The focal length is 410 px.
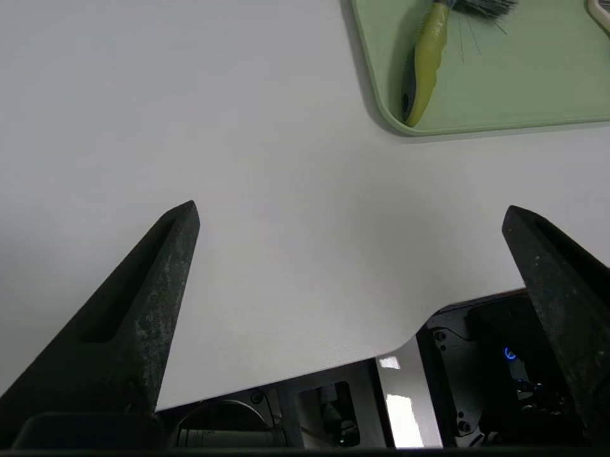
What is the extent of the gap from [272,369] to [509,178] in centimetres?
26.6

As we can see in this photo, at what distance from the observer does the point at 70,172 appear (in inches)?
11.28

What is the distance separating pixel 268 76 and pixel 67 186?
0.172 m

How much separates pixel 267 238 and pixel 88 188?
0.420ft

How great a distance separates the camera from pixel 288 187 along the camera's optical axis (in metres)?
0.318

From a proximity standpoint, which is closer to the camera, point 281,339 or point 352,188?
point 281,339

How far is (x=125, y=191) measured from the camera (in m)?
0.291

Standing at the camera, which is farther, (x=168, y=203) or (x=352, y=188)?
(x=352, y=188)

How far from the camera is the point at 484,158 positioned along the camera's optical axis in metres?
0.365

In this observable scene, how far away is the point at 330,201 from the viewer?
323mm

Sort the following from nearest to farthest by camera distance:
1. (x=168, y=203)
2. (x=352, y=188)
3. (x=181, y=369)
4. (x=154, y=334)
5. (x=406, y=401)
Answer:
(x=154, y=334) → (x=181, y=369) → (x=168, y=203) → (x=352, y=188) → (x=406, y=401)

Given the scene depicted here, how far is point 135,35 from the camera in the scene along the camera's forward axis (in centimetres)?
32.2

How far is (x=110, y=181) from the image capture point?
291 mm

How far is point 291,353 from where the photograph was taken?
28.8 cm

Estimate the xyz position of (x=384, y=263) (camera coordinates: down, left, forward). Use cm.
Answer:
(2.8, -6.2, 31.9)

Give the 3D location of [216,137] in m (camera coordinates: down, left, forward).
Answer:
(-0.070, 0.067, 0.315)

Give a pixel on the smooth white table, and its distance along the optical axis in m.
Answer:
[293, 171], 0.322 m

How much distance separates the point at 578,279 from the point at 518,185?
30.9 cm
